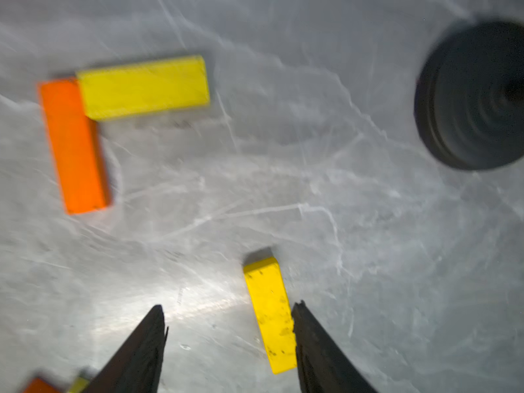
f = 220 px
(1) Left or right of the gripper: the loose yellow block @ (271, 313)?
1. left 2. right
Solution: 2
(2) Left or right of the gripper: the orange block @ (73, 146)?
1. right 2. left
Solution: 2
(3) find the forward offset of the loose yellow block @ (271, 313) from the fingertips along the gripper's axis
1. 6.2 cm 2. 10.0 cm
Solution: 1
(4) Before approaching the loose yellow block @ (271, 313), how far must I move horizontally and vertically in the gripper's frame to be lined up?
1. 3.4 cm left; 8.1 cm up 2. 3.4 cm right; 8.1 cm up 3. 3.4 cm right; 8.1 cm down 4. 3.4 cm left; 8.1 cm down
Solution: 3
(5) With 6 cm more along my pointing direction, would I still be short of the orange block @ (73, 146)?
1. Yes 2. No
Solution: 1
